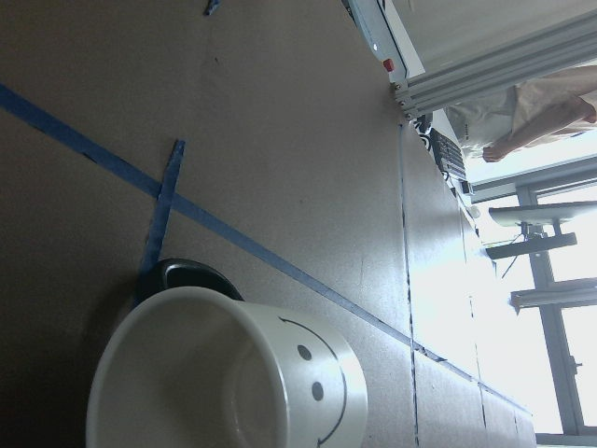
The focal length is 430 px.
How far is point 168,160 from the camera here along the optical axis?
0.246 meters

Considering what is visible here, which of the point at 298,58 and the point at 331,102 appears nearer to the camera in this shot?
the point at 298,58

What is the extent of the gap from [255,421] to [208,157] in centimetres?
15.9

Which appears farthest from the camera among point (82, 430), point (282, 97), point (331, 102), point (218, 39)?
point (331, 102)

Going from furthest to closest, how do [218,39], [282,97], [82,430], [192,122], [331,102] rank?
[331,102]
[282,97]
[218,39]
[192,122]
[82,430]

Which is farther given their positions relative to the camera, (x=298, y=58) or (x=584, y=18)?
(x=584, y=18)

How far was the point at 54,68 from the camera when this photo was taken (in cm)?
19.6

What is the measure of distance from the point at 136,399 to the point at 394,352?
1.192 feet

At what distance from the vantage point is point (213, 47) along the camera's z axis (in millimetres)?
303

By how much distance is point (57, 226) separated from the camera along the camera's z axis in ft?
0.605

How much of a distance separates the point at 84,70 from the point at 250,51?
163 mm

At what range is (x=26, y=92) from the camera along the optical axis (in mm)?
183

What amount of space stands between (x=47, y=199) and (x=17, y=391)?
7.6 cm

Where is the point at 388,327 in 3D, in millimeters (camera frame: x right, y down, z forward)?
(102, 115, 493)

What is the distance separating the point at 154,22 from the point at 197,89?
4.4 centimetres

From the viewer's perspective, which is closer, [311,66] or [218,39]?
[218,39]

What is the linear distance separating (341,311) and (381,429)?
13.2cm

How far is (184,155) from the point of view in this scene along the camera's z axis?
0.845 ft

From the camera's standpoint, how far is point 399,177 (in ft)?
2.110

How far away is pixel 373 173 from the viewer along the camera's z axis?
547mm

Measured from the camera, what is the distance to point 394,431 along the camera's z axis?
45.2cm

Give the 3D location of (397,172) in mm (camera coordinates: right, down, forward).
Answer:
(147, -79, 640)

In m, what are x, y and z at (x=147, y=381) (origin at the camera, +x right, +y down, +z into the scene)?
(-0.065, 0.067, 0.187)
